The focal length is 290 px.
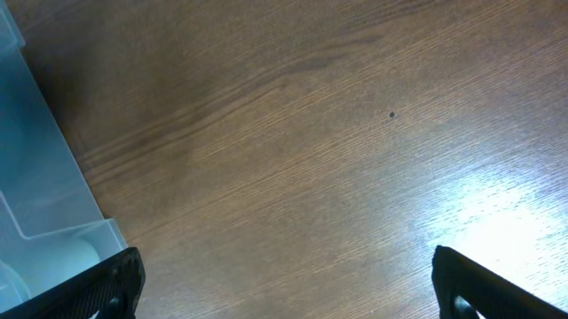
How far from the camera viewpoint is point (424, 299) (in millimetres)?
280

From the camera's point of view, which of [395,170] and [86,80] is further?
[86,80]

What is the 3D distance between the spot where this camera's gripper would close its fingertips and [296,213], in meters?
0.194

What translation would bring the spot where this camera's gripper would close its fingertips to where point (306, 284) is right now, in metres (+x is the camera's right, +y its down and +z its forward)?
(0.026, 0.093, 0.195)

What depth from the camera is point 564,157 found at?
0.262m

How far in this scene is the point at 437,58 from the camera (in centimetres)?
26.9

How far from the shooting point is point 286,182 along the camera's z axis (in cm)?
28.7

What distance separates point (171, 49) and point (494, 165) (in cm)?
33.4

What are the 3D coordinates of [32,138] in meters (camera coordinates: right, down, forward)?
(-0.261, -0.021, 0.299)

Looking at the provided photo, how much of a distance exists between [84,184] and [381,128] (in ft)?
1.027

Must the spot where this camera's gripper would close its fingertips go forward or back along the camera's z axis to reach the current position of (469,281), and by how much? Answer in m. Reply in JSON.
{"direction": "back", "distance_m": 0.021}

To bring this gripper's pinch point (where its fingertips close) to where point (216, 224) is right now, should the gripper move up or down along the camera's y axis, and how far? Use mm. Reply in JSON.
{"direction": "down", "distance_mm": 33}

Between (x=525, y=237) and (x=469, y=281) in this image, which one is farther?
(x=525, y=237)

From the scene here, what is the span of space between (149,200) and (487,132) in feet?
1.116

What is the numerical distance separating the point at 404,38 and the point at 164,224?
0.302 metres

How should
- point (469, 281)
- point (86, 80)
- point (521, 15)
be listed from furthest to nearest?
point (86, 80) → point (521, 15) → point (469, 281)

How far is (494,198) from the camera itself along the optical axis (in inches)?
10.61

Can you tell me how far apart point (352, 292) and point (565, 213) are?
0.210 meters

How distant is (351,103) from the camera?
27.8cm

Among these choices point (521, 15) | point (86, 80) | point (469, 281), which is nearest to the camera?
point (469, 281)

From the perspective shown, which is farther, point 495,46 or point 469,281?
point 495,46

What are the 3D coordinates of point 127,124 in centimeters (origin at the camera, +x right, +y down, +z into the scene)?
(-16.1, -3.6, 29.9)

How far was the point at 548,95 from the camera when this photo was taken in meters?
0.261

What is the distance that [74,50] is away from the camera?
0.301 metres

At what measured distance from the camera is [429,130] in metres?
0.272

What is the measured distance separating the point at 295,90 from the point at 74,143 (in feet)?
0.793

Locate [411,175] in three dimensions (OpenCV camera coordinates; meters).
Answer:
(0.125, 0.017, 0.276)
